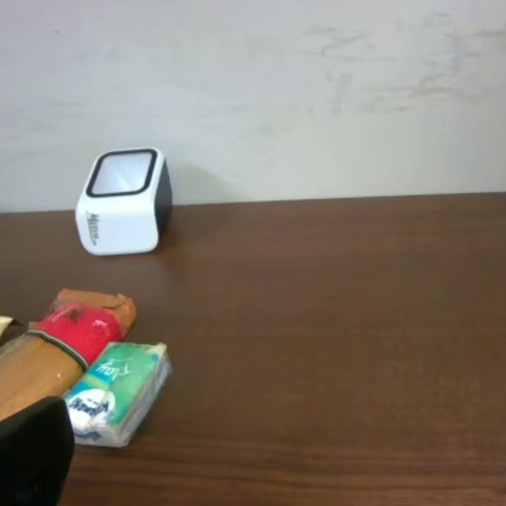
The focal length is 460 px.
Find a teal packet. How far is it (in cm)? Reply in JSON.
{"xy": [110, 398], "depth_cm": 29.9}
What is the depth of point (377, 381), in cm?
33.4
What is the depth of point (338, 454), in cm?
28.5
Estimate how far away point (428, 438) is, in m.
0.29
